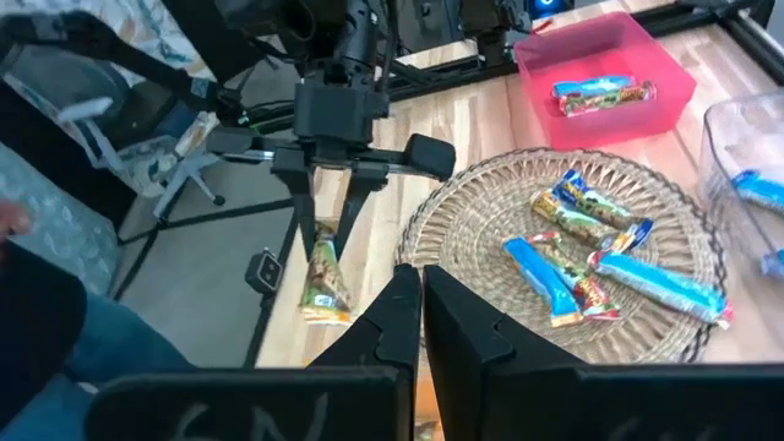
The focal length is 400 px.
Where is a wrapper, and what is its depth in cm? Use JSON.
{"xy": [692, 298], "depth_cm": 38.3}
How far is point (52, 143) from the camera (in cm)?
215.5
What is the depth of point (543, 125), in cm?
62.4
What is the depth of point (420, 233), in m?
0.579
